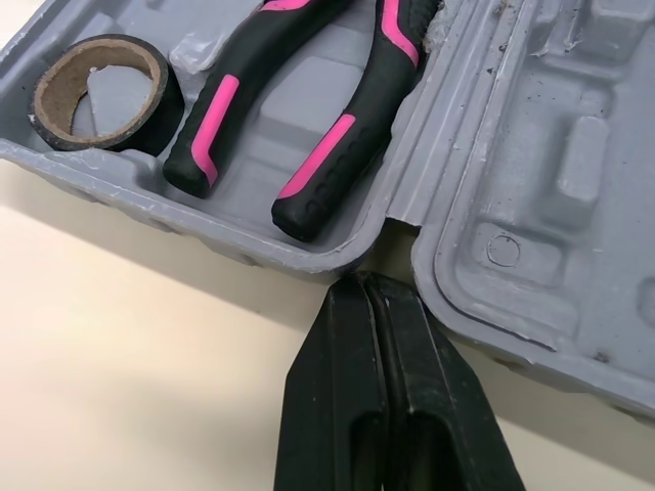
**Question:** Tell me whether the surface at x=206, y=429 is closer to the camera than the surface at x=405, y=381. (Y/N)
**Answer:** N

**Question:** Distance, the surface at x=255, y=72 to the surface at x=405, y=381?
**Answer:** 3.6 in

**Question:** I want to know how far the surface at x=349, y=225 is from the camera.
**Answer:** 4.0 in

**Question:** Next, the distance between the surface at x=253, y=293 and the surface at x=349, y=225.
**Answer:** 1.2 in

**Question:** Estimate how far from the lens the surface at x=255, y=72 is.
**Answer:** 4.4 in

